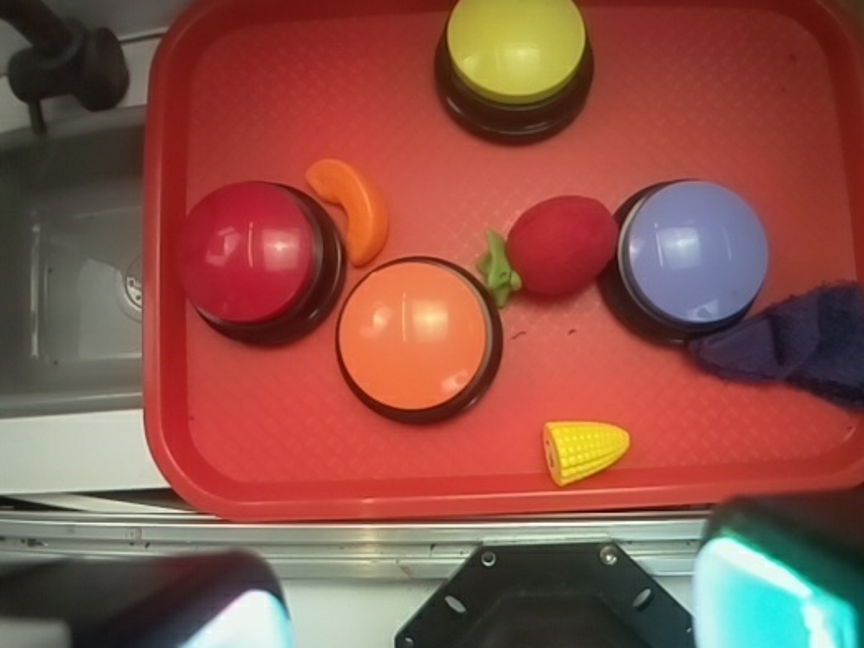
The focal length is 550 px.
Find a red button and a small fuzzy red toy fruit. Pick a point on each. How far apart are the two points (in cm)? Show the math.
Red button: pixel (253, 256), depth ≈ 26.1 cm
Small fuzzy red toy fruit: pixel (563, 246), depth ≈ 25.5 cm
Offset in the image plane ≈ 15.0 cm
Depth offset = 26.1 − 25.5 = 0.6 cm
Straight-line distance = √(offset in the image plane² + depth offset²) = √(15.0² + 0.6²) = 15.0 cm
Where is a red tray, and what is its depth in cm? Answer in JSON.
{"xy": [495, 490], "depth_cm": 28.2}
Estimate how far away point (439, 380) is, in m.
0.261
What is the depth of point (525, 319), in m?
0.292
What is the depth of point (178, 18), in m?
0.290
